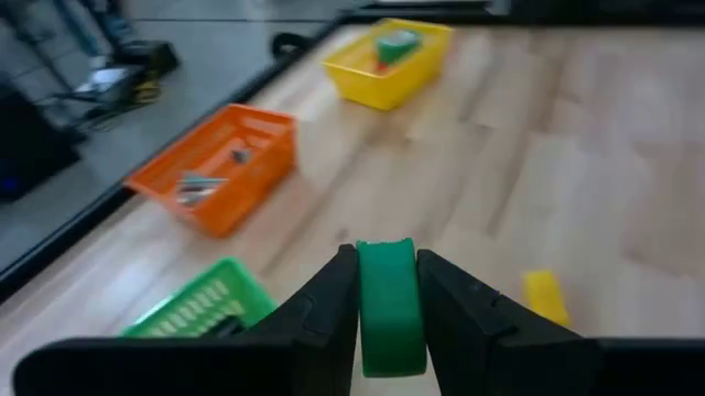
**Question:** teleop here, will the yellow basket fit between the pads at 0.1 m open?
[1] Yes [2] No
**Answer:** 2

